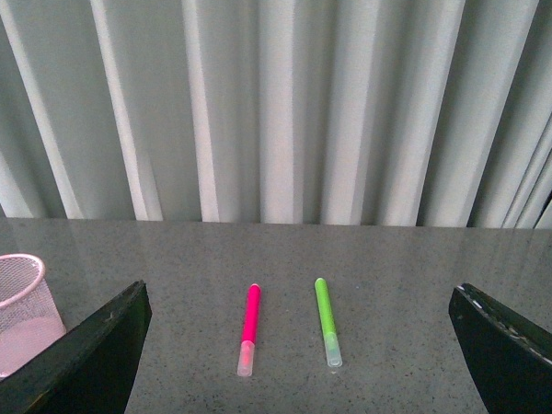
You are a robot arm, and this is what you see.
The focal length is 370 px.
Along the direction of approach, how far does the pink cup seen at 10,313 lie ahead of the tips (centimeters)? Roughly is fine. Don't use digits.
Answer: seventeen centimetres
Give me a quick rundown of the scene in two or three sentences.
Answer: A speckled grey surface sits in front of a pale pleated curtain, with a bright pink marker and a green one lying on it. A pink mesh-patterned container is partly cut off at the left edge. Two dark gripper fingers reach in from the lower corners.
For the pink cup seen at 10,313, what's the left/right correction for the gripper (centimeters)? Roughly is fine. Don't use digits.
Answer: left by twenty-four centimetres
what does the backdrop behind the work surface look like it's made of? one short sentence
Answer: It looks like pale fabric hanging in folds.
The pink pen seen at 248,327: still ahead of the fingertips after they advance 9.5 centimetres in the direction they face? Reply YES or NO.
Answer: YES
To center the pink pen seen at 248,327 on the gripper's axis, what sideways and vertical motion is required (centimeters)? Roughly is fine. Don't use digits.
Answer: left by three centimetres, down by twenty-six centimetres
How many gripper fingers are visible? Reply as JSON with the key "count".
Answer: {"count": 2}
